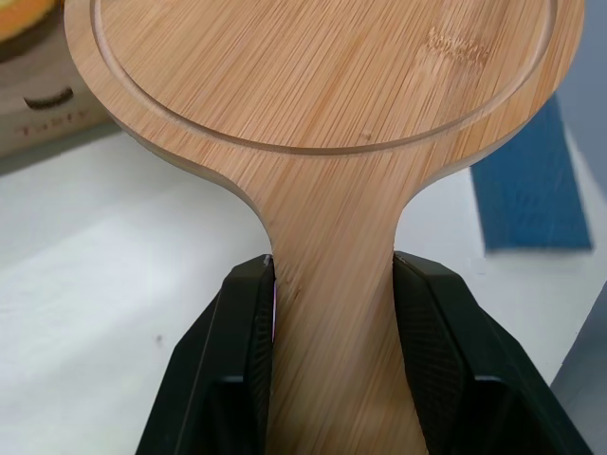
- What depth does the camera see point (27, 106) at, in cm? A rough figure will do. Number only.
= 17
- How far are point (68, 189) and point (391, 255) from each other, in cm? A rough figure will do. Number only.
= 19
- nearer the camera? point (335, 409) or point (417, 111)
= point (335, 409)
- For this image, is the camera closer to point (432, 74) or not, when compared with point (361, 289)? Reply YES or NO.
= NO.
